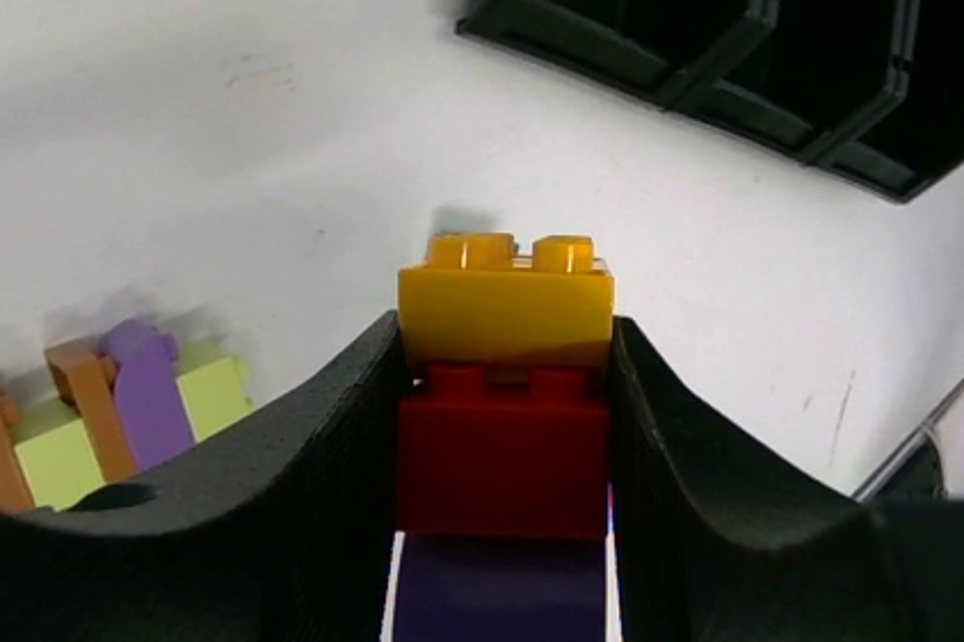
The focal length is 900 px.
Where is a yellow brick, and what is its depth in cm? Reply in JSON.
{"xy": [483, 305], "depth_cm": 13.2}
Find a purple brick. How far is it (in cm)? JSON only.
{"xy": [483, 602], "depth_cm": 12.5}
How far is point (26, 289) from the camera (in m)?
0.28
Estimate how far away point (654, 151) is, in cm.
47.1
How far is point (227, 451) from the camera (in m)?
0.09
